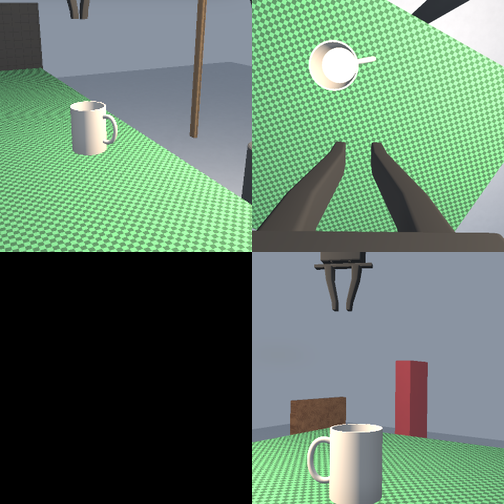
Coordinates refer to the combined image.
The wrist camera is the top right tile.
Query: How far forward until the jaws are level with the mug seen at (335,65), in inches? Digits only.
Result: 12.3
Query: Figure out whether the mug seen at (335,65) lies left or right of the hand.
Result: left
